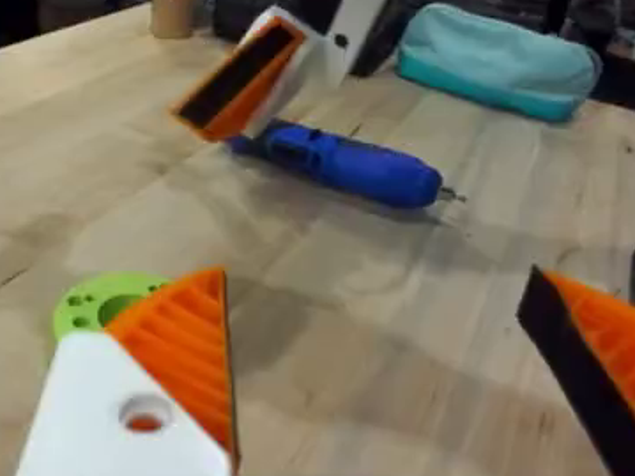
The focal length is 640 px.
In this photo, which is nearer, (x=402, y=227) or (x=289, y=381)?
(x=289, y=381)

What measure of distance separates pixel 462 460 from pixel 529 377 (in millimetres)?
93

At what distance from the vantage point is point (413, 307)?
0.463 metres

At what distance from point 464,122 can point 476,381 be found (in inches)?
16.57

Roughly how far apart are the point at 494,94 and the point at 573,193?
0.207 metres

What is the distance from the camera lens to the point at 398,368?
40.7 cm

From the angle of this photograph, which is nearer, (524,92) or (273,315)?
(273,315)

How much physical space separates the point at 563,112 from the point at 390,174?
0.357 m

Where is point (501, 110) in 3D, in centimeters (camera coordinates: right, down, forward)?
(21.7, -15.3, 81.9)

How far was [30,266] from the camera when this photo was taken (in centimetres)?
41.2

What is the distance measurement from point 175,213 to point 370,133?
10.74 inches

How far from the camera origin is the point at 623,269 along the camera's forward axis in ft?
1.838

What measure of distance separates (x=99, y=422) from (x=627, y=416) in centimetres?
10.2

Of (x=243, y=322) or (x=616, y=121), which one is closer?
(x=243, y=322)

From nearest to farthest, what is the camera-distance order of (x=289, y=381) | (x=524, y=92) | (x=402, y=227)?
(x=289, y=381), (x=402, y=227), (x=524, y=92)

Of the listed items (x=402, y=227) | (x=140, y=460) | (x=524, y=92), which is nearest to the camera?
(x=140, y=460)

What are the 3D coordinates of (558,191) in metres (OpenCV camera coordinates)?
(0.228, -0.044, 0.660)

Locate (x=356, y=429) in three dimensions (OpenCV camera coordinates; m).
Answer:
(0.021, 0.106, 0.360)

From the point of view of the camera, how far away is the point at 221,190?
543 millimetres

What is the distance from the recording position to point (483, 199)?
61.8 cm

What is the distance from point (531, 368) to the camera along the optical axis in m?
0.433

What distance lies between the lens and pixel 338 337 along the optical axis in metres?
0.420

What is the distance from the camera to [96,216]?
0.476 m
